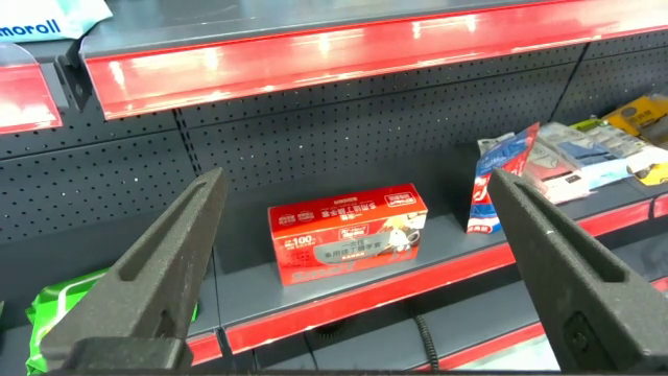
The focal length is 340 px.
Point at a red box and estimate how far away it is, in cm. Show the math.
Location: (341, 234)
Endpoints: (274, 247), (425, 217)
Size in pixels = √((425 − 274)² + (247 − 217)²) = 154 px
Physical size ≈ 23.4 cm
Distance from the camera = focal length × physical size / size in pixels = 340 × 23.4 / 154 = 51.7 cm
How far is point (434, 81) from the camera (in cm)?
71.9
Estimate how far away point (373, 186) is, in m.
0.755
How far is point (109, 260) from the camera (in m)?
0.635
